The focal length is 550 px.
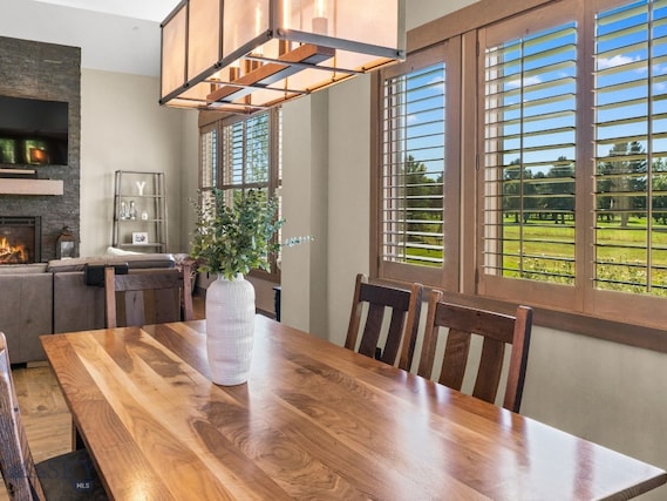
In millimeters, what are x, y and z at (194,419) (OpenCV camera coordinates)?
(-346, 419, 1365)

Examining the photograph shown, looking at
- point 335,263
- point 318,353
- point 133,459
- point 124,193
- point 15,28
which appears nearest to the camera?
point 133,459

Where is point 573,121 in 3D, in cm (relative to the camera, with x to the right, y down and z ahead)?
(102, -55, 234)

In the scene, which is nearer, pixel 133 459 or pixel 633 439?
pixel 133 459

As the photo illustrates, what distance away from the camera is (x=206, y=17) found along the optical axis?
182 centimetres

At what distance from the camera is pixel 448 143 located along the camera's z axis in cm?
296

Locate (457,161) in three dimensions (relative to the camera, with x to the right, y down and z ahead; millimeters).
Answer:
(657, -471, 2917)

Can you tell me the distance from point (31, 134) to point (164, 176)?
76.5 inches

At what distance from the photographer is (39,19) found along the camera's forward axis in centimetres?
652

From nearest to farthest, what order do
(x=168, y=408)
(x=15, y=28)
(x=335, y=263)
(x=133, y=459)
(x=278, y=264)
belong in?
(x=133, y=459) < (x=168, y=408) < (x=335, y=263) < (x=278, y=264) < (x=15, y=28)

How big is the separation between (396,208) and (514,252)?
0.91 meters

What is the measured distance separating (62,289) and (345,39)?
3.47 m

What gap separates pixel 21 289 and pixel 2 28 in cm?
442

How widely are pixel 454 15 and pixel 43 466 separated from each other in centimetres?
272

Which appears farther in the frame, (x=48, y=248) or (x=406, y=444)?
(x=48, y=248)

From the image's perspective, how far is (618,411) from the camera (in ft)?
7.08

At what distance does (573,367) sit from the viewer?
235 cm

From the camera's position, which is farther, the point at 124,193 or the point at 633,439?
the point at 124,193

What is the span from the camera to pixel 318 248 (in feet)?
13.0

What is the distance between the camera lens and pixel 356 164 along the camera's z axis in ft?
12.2

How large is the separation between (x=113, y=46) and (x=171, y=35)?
6.11 meters

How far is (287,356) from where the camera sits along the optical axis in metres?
1.97

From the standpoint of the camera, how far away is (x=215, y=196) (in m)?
1.66
